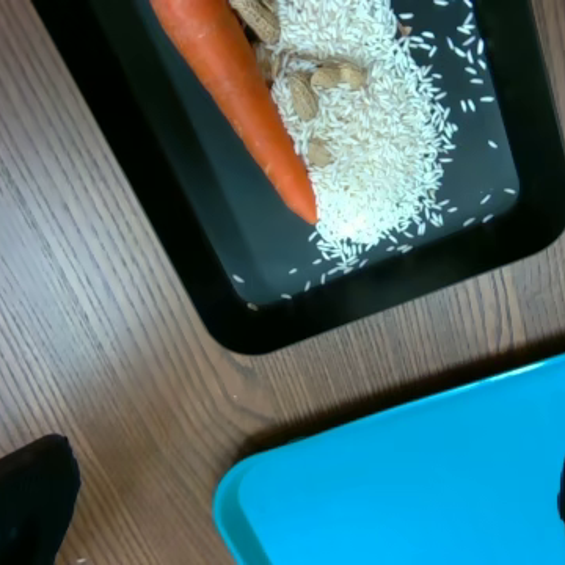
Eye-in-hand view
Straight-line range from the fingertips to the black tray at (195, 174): 20.4 cm.
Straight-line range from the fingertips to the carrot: 19.4 cm.
